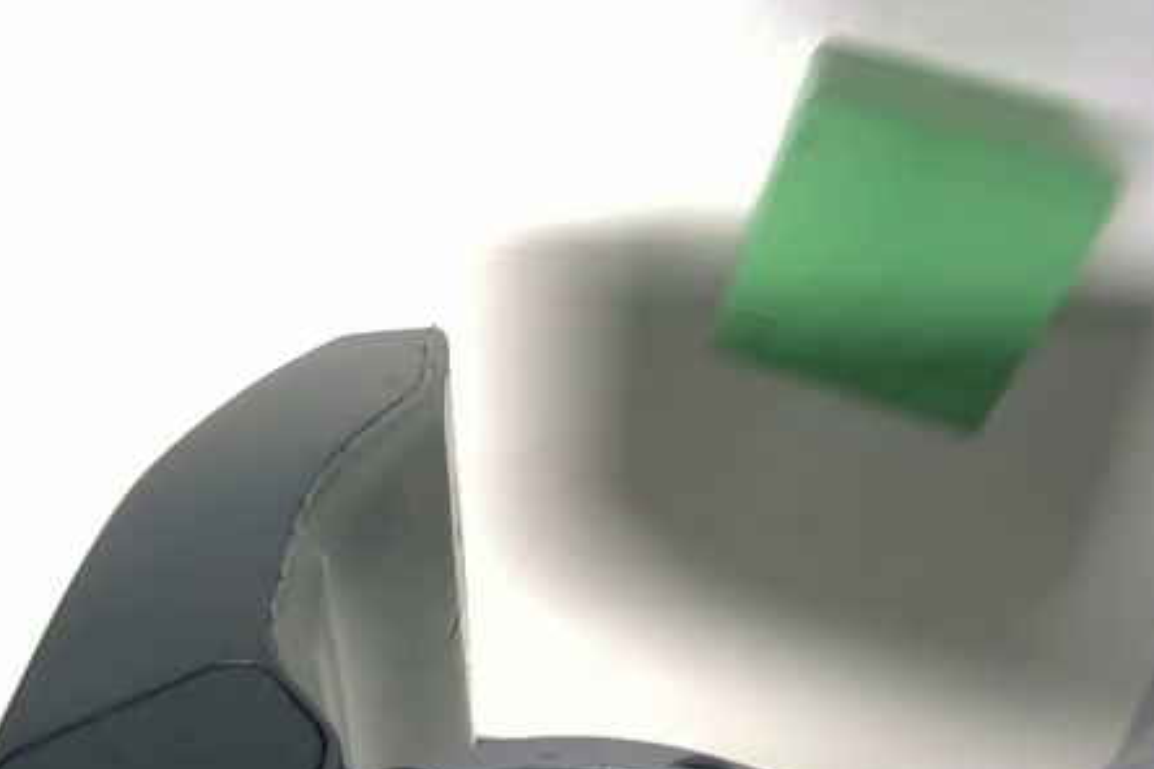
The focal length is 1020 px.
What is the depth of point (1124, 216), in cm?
15.9
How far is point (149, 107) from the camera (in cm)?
20.9
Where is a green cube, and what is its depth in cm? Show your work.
Location: (931, 209)
Endpoints: (768, 183), (1067, 290)
Size in pixels = √((1067 - 768)² + (290 - 183)²) = 318 px
Real size ≈ 4.1 cm
Distance from the camera = focal length · real size / size in pixels = 1020 · 4.1 / 318 = 13.2 cm
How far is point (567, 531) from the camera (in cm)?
22.7
